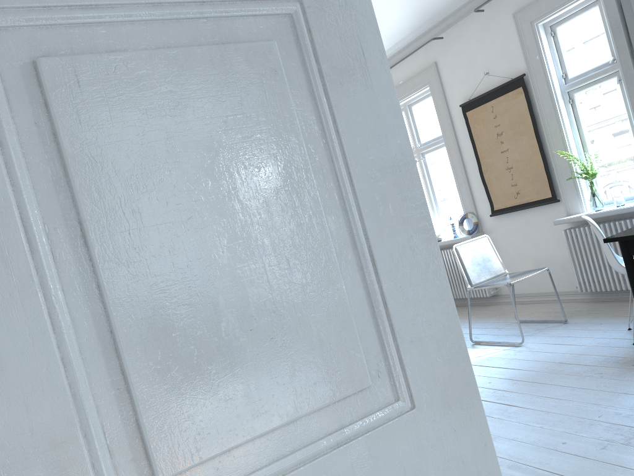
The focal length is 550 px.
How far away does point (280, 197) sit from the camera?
0.72 meters

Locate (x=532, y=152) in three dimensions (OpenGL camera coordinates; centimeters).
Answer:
(188, 84, -481)

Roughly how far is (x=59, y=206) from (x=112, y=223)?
57mm

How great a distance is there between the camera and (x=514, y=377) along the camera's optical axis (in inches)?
133

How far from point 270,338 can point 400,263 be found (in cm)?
23

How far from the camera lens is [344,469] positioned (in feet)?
2.37

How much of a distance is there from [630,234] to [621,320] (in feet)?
5.04

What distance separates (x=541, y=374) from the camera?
329 cm

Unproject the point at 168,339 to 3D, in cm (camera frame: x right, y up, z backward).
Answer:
(-17, -11, -64)

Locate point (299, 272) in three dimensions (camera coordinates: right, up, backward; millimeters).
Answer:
(-23, -32, -726)

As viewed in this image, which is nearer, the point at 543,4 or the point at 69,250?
the point at 69,250

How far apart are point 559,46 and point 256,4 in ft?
14.7

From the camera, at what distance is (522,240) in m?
5.18

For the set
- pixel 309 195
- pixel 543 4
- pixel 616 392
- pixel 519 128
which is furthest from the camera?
pixel 519 128

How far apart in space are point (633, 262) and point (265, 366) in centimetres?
260

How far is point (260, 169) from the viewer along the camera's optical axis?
2.35ft

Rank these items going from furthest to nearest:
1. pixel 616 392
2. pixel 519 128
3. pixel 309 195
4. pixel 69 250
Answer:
pixel 519 128 > pixel 616 392 > pixel 309 195 > pixel 69 250

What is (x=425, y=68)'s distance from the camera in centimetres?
566

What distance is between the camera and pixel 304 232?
2.41 ft

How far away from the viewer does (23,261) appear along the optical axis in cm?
57

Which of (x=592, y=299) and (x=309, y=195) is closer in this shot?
(x=309, y=195)

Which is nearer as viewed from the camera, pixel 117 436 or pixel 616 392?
pixel 117 436

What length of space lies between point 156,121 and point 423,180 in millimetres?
5838
